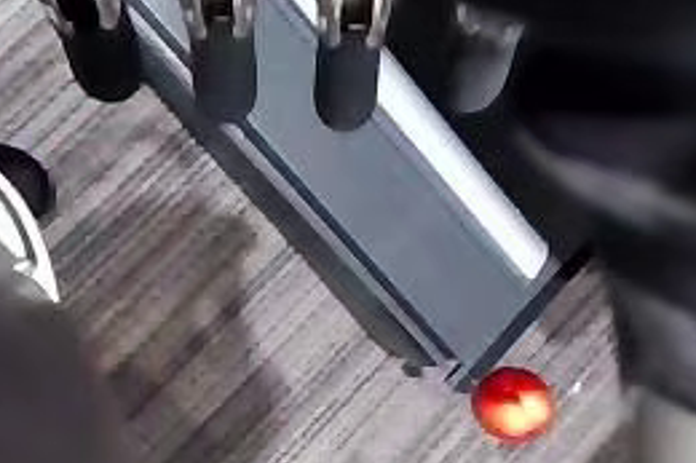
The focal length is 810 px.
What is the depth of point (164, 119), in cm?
59.8
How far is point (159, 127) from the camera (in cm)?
59.8
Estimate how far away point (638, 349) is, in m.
0.079
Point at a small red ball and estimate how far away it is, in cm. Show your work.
Pixel: (509, 408)
Edges: (485, 434), (541, 377)
Size in pixels = sqrt((541 - 485)**2 + (434 - 377)**2) = 80 px
Actual size ~ 6.2 cm
Distance = focal length * actual size / size in pixels = 810 * 6.2 / 80 = 62.8 cm
